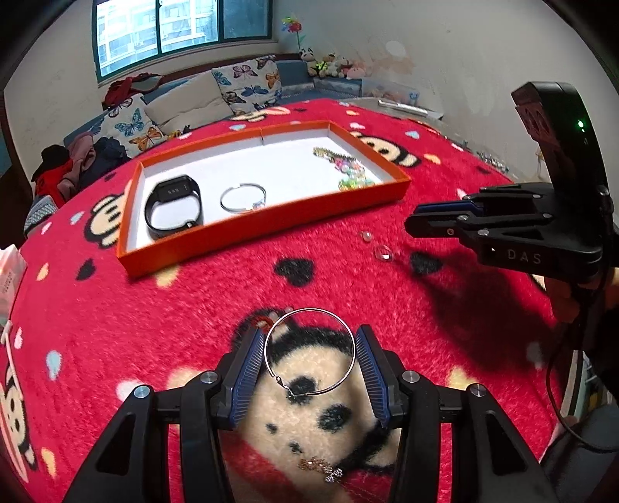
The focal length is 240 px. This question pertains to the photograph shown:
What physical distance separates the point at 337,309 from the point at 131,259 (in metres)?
0.17

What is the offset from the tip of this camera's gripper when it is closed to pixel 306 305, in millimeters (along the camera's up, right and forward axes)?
(9, -2, 35)

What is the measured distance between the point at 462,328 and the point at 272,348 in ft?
0.47

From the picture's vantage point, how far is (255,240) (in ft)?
0.67

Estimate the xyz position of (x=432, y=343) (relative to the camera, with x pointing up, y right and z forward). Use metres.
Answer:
(-0.053, 0.088, 0.149)

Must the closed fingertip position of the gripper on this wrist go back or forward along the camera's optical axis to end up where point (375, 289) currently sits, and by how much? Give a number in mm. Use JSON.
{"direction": "forward", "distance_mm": 46}

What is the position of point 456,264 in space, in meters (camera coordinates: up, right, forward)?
(0.004, 0.139, 0.195)

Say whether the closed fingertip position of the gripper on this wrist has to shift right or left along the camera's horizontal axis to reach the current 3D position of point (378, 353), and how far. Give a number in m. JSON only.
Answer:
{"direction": "right", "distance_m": 0.029}

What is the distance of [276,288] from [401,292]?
96 millimetres

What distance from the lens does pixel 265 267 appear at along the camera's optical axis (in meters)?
0.18

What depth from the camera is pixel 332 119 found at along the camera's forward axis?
1.347ft

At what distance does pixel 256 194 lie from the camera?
0.24 m

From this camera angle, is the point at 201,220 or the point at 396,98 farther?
the point at 396,98

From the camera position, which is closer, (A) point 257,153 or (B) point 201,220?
(B) point 201,220

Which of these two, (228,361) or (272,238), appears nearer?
(228,361)

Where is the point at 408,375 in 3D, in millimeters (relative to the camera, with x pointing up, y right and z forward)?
(-40, 37, 77)

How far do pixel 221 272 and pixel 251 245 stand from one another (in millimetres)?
36

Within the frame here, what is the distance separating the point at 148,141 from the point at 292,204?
5.056ft

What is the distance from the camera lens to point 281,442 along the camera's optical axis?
4.27 inches

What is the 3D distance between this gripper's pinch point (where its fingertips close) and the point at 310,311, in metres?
0.03

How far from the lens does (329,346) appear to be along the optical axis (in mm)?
147

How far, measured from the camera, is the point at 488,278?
0.612 ft

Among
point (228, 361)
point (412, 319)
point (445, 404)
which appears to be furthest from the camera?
point (412, 319)

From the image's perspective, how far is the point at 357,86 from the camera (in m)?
1.55

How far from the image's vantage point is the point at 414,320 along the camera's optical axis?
0.16 metres

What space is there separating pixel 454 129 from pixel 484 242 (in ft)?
2.22

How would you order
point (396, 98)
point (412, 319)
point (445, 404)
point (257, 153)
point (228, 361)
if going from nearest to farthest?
point (445, 404)
point (228, 361)
point (412, 319)
point (257, 153)
point (396, 98)
